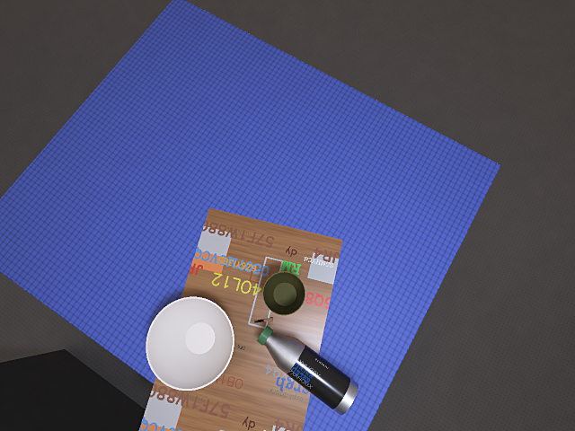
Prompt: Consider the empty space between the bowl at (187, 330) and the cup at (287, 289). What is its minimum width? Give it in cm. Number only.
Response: 6.2

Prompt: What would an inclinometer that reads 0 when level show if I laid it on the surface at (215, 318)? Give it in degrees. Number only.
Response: 52

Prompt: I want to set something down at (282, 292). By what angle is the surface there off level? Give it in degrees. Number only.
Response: 0

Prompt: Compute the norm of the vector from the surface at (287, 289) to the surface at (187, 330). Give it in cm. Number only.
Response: 18.7

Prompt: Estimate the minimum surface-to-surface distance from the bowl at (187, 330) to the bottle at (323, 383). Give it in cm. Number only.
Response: 4.0

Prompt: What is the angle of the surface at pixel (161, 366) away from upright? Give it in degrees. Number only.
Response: 27

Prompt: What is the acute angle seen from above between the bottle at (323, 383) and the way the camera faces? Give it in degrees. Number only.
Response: 52

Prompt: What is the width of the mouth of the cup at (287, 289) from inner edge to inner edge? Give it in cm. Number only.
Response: 6.5

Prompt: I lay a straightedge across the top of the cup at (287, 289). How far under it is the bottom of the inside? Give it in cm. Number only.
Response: 7.6

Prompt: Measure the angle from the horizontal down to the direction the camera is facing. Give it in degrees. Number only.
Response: 76

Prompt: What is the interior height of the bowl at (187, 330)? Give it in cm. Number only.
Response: 6.0

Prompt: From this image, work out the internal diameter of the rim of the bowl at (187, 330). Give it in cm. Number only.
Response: 13.3

